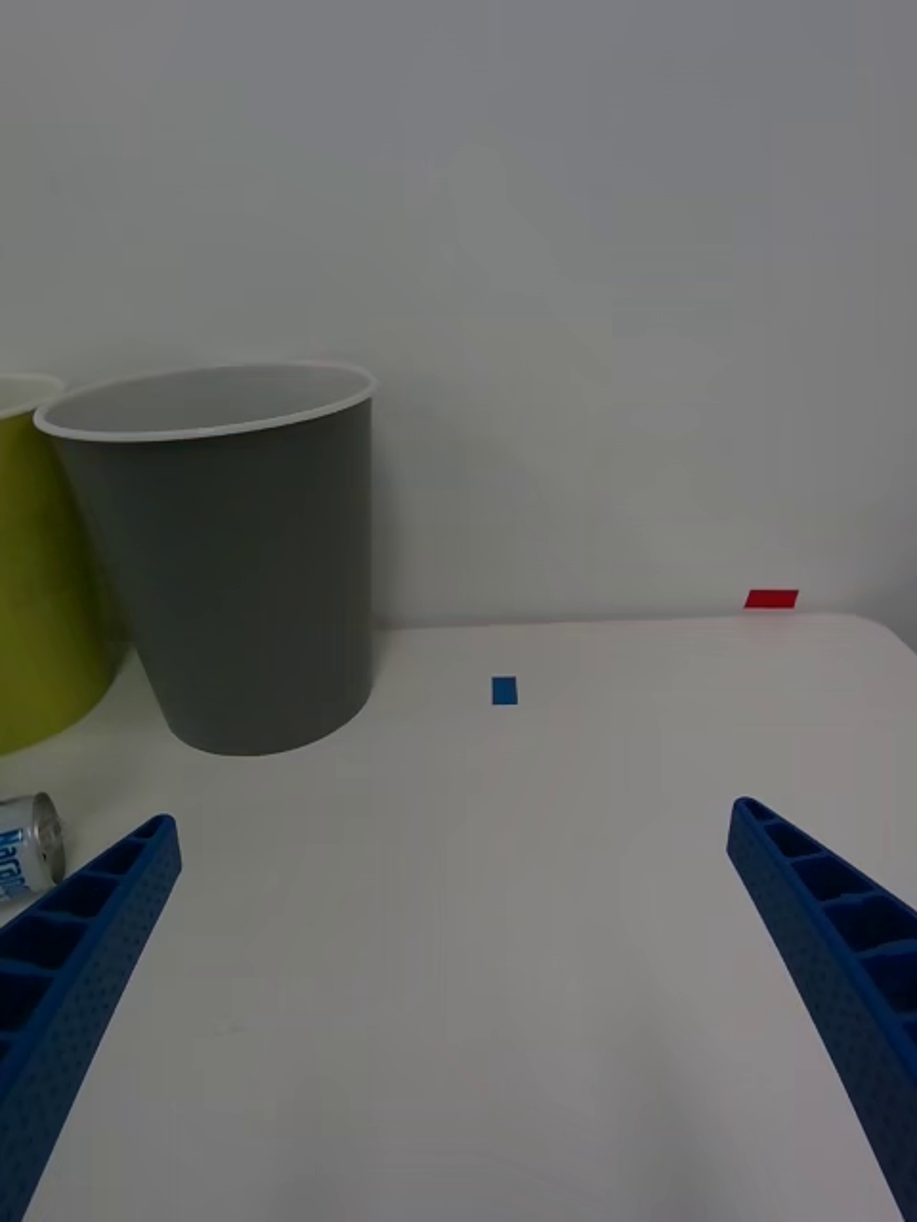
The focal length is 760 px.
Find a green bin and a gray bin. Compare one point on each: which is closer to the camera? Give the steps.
Green bin: at (39, 573), depth ≈ 52.4 cm
Gray bin: at (241, 552), depth ≈ 43.3 cm
Comparison: 43.3 < 52.4
Closer to the camera: gray bin
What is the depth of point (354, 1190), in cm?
28.7
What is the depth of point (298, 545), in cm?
44.1
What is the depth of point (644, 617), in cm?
63.9
